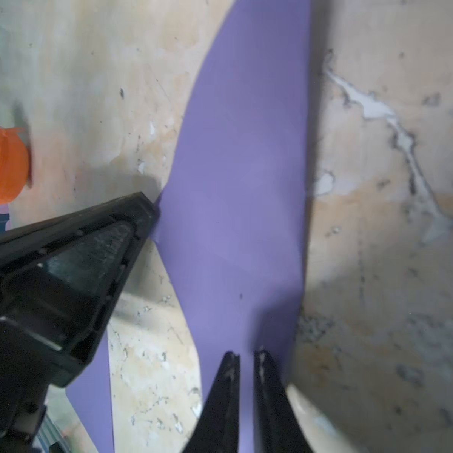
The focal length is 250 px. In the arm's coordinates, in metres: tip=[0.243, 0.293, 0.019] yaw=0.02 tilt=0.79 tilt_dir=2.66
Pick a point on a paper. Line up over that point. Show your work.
Paper: pixel (241, 176)
Where the gripper would land: (258, 351)
Gap right in the picture ≈ -0.008 m
Gap up in the picture ≈ 0.065 m
Picture right, in the arm's axes = (cos(yaw), sin(yaw)) = (cos(0.02), sin(0.02)) = (1.000, 0.020)
Picture up, in the arm's axes = (-sin(yaw), cos(yaw)) = (-0.020, 1.000)
Move = gap right × picture right + gap up × picture up = -0.008 × (1.000, 0.020) + 0.065 × (-0.020, 1.000) = (-0.009, 0.065) m
Goal = tip + move = (0.243, 0.293) + (-0.009, 0.065) = (0.234, 0.358) m
Distance to move = √((-0.009)² + 0.065²) = 0.066 m
Lined up to begin with (within 0.02 m)? 0.066 ≥ 0.02, so no
